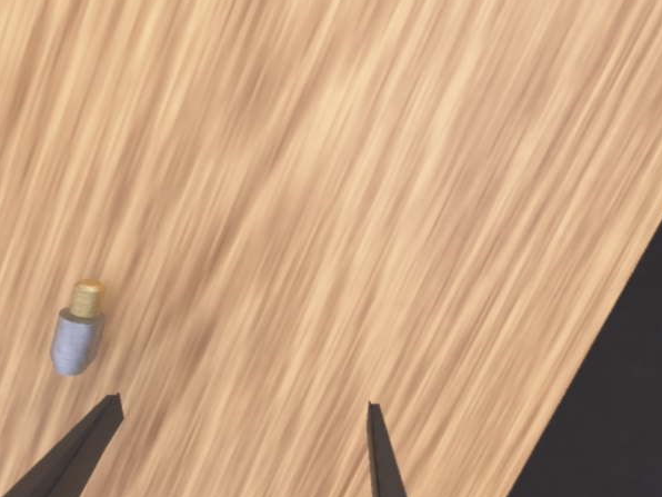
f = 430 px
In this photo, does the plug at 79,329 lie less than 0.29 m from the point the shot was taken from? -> yes
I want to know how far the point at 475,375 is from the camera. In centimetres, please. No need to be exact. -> 20 cm
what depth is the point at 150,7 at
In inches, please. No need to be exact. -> 6 in
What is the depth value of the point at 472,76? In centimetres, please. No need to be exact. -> 17 cm
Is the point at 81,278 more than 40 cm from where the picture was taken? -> no
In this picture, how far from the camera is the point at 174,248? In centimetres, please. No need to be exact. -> 18 cm
